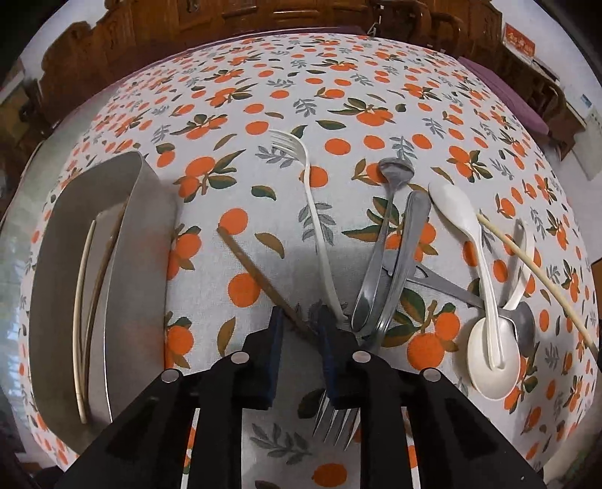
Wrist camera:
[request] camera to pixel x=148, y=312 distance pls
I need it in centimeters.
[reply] 11.4
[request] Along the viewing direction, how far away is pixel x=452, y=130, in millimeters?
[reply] 192
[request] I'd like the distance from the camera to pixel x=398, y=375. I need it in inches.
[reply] 2.6
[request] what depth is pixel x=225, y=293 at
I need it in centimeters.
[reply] 13.7
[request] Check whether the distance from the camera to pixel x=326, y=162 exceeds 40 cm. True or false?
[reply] false
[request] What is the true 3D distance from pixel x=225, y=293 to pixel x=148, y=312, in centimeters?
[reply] 5.1
